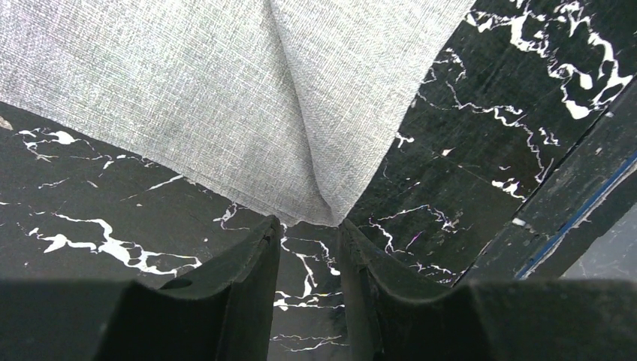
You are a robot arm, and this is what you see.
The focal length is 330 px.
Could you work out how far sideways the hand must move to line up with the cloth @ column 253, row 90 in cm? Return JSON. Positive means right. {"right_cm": -2.4}
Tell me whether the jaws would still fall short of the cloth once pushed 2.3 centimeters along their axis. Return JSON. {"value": true}
